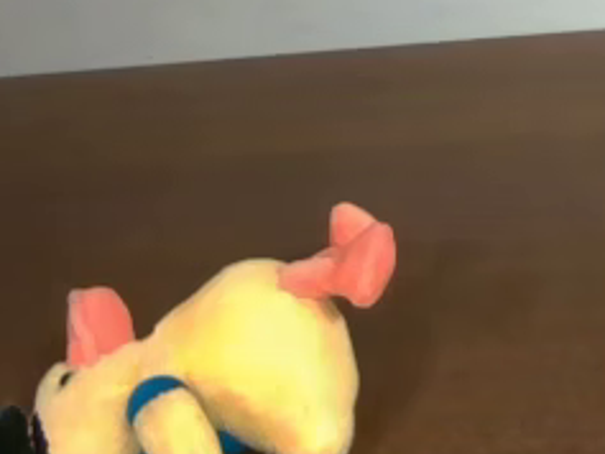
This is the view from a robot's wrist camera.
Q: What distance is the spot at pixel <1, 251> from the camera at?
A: 18.9 inches
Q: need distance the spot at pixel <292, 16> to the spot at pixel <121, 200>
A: 8.1 inches
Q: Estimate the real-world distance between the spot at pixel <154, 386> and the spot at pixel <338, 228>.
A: 3.5 inches
